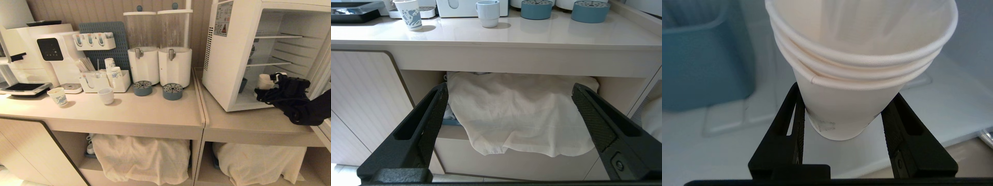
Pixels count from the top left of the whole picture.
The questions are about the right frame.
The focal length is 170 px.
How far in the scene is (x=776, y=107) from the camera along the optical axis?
0.16m

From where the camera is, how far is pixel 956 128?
151mm

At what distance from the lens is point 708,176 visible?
13.0 cm

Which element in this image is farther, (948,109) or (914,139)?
(948,109)

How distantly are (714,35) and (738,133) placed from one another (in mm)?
83

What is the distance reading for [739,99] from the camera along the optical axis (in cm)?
16.5

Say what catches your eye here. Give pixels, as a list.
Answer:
- cup (842,111)

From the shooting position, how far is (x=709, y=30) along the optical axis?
0.357ft

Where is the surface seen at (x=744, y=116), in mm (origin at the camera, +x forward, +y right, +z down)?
(157, -78, 23)

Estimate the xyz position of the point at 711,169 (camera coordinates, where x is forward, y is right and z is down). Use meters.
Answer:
(0.131, -0.091, 0.061)

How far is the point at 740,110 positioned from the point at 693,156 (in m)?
0.05

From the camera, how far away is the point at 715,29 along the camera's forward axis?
11.0 cm

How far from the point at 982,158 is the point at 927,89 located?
0.10 m

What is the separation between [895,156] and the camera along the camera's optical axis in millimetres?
91

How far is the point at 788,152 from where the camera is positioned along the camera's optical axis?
77 millimetres

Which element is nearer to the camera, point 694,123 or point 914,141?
point 914,141

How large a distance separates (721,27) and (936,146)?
0.479 ft

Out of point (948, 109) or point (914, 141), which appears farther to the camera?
point (948, 109)
